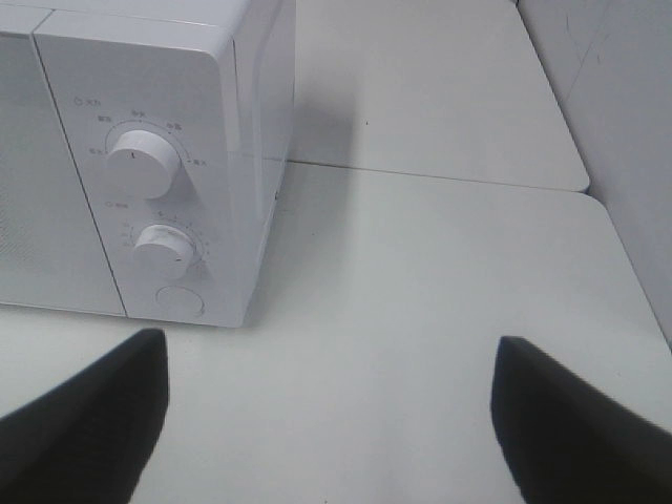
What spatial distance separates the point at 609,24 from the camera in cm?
62.0

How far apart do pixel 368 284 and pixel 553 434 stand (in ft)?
1.236

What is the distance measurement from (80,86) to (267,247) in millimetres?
250

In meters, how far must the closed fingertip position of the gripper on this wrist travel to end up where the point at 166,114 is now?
0.211

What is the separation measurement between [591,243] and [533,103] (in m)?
0.269

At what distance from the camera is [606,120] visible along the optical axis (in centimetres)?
60.4

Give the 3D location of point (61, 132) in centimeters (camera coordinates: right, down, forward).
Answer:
(-15.5, -5.6, 29.9)

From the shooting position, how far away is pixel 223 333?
1.403ft

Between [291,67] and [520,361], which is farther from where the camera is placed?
[291,67]

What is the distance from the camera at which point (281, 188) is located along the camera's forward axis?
56.4 centimetres

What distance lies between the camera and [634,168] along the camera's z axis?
538mm

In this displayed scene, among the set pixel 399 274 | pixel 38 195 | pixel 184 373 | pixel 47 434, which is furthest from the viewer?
pixel 399 274

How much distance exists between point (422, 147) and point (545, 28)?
13.90 inches

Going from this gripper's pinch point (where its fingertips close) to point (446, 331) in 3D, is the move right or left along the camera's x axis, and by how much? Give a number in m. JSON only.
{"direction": "right", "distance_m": 0.093}

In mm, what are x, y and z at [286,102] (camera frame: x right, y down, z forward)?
(-51, -131, 526)

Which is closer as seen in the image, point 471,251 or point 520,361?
point 520,361

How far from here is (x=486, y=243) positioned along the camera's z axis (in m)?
0.528

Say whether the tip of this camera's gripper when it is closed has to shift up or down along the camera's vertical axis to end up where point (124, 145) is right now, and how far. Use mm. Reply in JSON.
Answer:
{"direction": "up", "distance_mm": 79}

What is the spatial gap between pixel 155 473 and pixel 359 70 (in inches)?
23.24

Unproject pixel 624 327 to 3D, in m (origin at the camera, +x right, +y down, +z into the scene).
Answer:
(0.252, 0.083, 0.466)

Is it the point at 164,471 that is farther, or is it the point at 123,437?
the point at 164,471

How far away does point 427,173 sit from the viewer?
0.603m

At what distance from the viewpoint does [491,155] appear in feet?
2.087

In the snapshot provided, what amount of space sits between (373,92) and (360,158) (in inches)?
5.98

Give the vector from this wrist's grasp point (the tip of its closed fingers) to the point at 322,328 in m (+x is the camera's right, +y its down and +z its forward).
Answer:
(-0.012, 0.048, 0.318)

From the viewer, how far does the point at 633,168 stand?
540mm

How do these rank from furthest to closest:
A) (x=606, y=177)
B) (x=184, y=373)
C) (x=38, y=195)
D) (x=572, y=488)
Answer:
1. (x=606, y=177)
2. (x=184, y=373)
3. (x=38, y=195)
4. (x=572, y=488)
